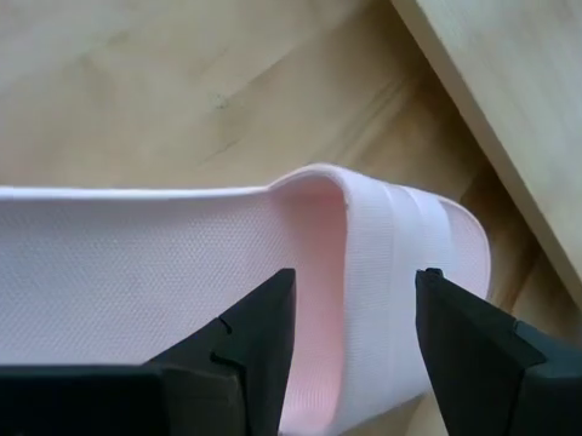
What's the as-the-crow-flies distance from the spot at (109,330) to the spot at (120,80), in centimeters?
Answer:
I'd say 9.8 cm.
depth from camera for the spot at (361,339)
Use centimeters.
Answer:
The spot at (361,339) sits about 14.2 cm away.
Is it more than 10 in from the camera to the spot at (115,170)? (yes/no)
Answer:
No
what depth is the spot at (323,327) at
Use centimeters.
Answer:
The camera is 17.3 cm from the spot at (323,327).
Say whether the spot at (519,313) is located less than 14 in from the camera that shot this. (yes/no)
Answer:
Yes
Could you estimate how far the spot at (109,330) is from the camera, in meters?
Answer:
Around 0.151 m.
